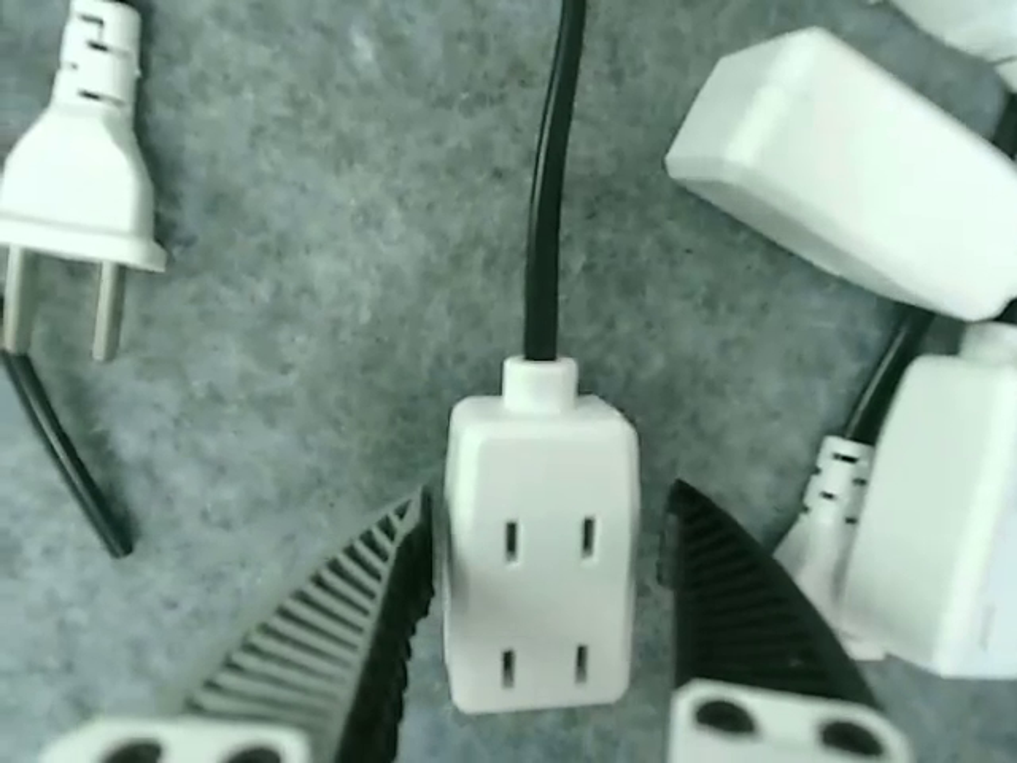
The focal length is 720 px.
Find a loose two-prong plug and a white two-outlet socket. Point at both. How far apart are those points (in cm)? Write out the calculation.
Loose two-prong plug: at (80, 174), depth ≈ 10.2 cm
White two-outlet socket: at (541, 547), depth ≈ 11.0 cm
Difference across the image ≈ 8.5 cm
Depth difference = 11.0 − 10.2 = 0.8 cm
Total distance = √(difference across the image² + depth difference²) = √(8.5² + 0.8²) = 8.5 cm
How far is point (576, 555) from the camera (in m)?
0.110
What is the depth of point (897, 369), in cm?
12.8
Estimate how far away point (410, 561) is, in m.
0.109
